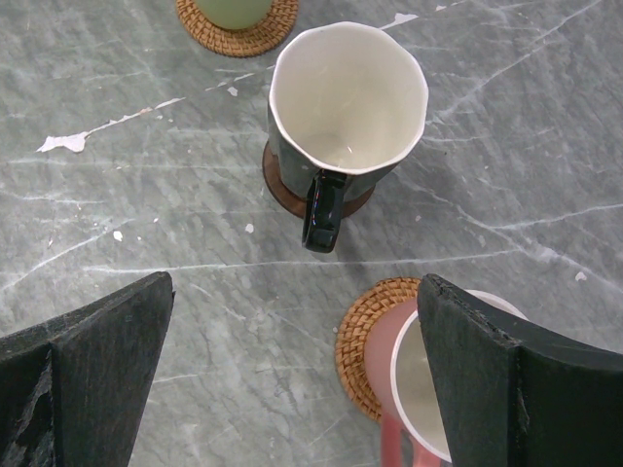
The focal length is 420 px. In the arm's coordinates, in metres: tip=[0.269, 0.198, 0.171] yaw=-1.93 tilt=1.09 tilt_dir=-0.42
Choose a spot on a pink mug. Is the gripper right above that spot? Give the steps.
Pink mug: pixel (395, 394)
Going straight down, the gripper lands at: (279, 306)
Offset right in the picture ≈ 0.051 m
Offset up in the picture ≈ -0.046 m
Picture right, in the arm's axes = (cos(yaw), sin(yaw)) = (cos(-1.93), sin(-1.93)) = (-0.352, -0.936)
Picture up, in the arm's axes = (-sin(yaw), cos(yaw)) = (0.936, -0.352)
Move = offset right × picture right + offset up × picture up = 0.051 × (-0.352, -0.936) + (-0.046) × (0.936, -0.352) = (-0.061, -0.032) m
New position = tip + move = (0.269, 0.198) + (-0.061, -0.032) = (0.208, 0.166) m
Length of the move = √((-0.061)² + (-0.032)²) = 0.069 m
Lined up (within 0.02 m)? 0.069 ≥ 0.02, so no
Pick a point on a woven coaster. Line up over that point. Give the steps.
Woven coaster: pixel (392, 291)
Going straight down, the gripper lands at: (279, 306)
Offset right in the picture ≈ 0.083 m
Offset up in the picture ≈ 0.011 m
Picture right, in the arm's axes = (cos(yaw), sin(yaw)) = (cos(-1.93), sin(-1.93)) = (-0.352, -0.936)
Picture up, in the arm's axes = (-sin(yaw), cos(yaw)) = (0.936, -0.352)
Move = offset right × picture right + offset up × picture up = 0.083 × (-0.352, -0.936) + 0.011 × (0.936, -0.352) = (-0.019, -0.082) m
New position = tip + move = (0.269, 0.198) + (-0.019, -0.082) = (0.250, 0.116) m
Length of the move = √((-0.019)² + (-0.082)²) = 0.084 m
Lined up before moving (within 0.02 m)? 0.084 ≥ 0.02, so no
